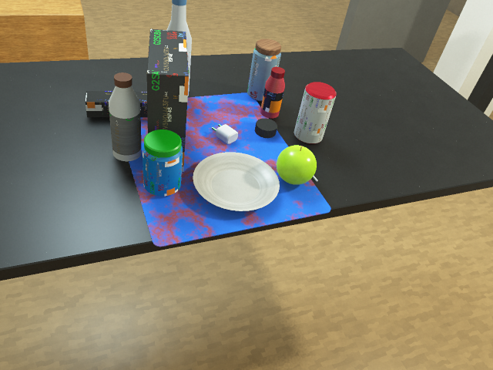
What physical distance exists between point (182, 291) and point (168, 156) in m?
1.019

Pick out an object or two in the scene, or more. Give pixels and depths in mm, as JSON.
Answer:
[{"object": "box", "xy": [168, 82], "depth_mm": 707}, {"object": "cap", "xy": [266, 128], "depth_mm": 954}]

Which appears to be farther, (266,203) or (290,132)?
(290,132)

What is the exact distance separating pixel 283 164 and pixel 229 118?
237 mm

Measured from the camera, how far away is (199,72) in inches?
44.85

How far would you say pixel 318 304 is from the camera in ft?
5.498

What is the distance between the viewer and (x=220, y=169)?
853mm

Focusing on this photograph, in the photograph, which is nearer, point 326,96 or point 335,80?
point 326,96

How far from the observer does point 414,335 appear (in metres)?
1.632

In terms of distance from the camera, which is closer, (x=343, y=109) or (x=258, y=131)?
(x=258, y=131)

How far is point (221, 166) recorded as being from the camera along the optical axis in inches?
33.74

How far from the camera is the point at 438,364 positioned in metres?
1.558

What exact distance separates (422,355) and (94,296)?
1.200 meters

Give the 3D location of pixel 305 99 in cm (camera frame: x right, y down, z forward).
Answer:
(12.3, -17.8, 91.2)

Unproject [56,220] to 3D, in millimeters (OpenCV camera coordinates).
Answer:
(-310, 59, 715)

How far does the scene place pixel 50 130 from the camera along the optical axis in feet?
2.890

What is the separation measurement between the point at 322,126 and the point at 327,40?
9.292 ft

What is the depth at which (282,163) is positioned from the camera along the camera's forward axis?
0.823 meters
